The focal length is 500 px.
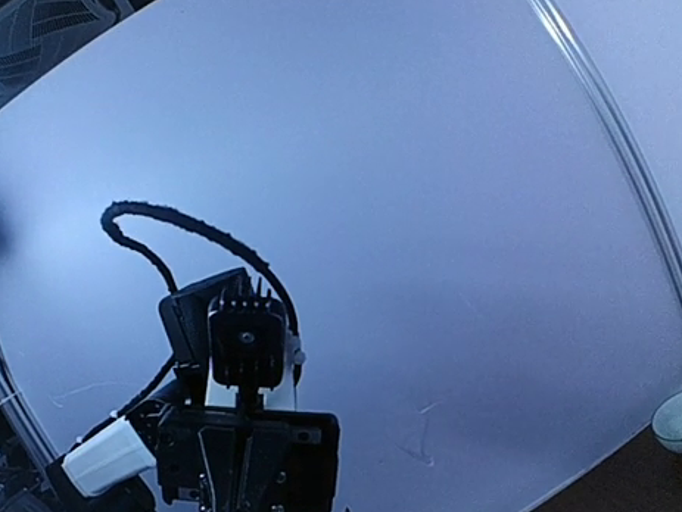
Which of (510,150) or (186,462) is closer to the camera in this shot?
(186,462)

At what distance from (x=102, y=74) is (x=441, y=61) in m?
0.491

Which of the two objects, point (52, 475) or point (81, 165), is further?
point (81, 165)

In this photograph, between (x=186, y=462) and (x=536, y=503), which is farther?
(x=536, y=503)

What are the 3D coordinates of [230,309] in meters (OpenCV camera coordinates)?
(-0.050, 0.024, 0.223)

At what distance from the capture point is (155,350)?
0.649 metres

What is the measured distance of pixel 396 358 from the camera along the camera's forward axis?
67.7 cm

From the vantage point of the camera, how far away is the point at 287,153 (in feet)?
2.173

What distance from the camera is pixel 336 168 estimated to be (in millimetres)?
668

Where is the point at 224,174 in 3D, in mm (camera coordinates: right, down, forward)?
(-155, -111, 656)

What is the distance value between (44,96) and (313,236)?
1.502 feet

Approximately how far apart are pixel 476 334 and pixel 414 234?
16.7 cm

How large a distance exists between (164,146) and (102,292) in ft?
0.725

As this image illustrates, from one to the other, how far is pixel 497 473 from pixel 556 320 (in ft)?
0.814

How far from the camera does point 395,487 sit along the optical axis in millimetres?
678

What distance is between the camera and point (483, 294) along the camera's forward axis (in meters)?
0.687

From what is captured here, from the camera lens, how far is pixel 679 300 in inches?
28.16

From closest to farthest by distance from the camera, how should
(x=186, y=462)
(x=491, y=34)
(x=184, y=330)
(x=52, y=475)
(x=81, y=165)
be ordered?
1. (x=186, y=462)
2. (x=184, y=330)
3. (x=52, y=475)
4. (x=81, y=165)
5. (x=491, y=34)

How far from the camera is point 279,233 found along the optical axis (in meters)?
0.663

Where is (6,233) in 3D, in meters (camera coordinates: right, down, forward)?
(-0.495, -0.041, 0.629)

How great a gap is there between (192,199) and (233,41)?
0.233 metres

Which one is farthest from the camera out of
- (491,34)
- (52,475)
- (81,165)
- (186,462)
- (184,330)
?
(491,34)

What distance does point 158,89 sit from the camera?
2.121 feet
